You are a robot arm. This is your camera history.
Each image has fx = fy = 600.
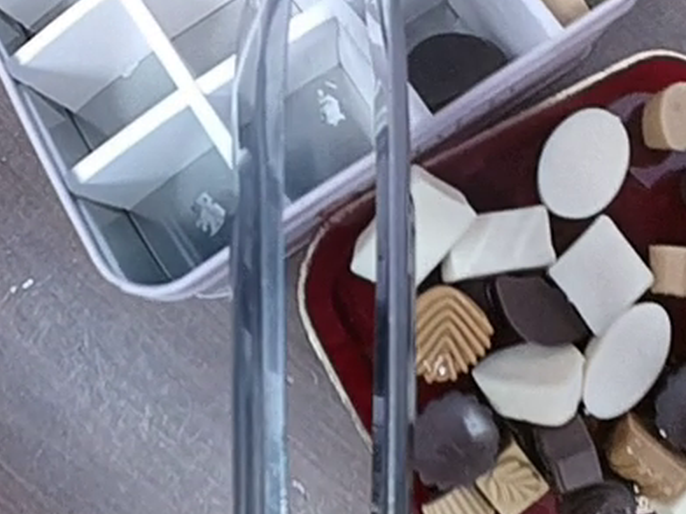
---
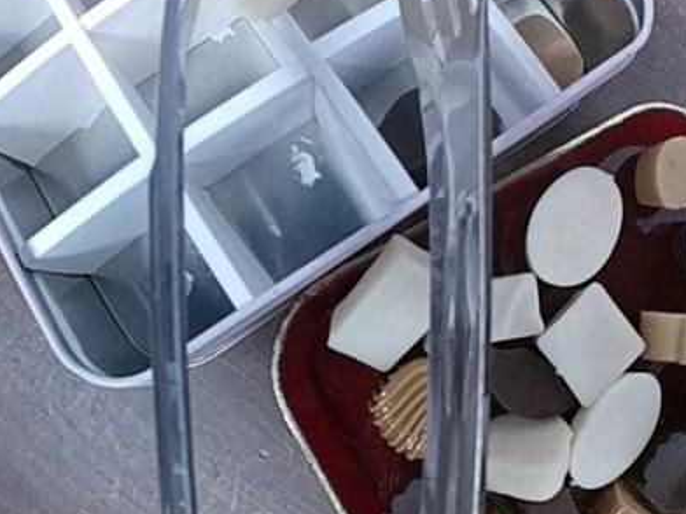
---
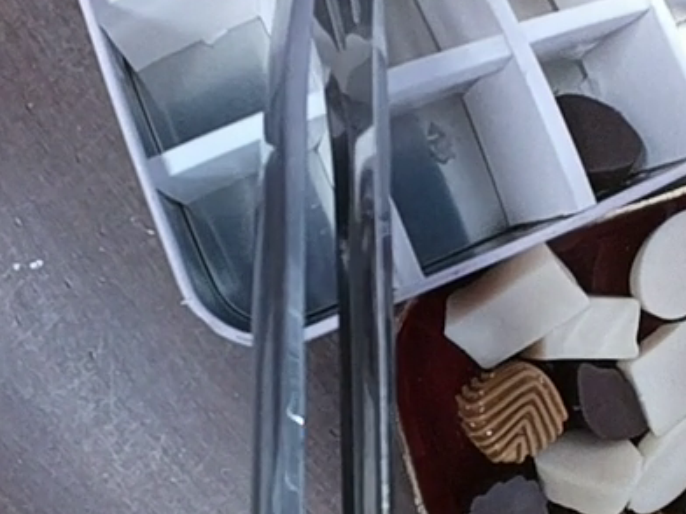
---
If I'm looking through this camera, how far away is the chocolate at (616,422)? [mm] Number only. 165
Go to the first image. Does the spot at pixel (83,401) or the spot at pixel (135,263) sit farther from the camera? spot at pixel (83,401)
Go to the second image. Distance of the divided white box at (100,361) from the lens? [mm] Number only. 139
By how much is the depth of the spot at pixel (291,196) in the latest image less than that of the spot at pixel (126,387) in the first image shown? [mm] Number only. 129
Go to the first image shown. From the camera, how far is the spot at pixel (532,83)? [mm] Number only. 168
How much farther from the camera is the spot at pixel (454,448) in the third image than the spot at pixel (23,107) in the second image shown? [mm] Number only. 23
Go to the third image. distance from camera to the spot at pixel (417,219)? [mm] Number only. 172
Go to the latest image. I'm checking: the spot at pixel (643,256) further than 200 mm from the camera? no
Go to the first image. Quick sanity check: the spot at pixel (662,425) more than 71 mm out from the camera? yes
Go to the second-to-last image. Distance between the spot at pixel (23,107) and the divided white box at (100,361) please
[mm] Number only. 77
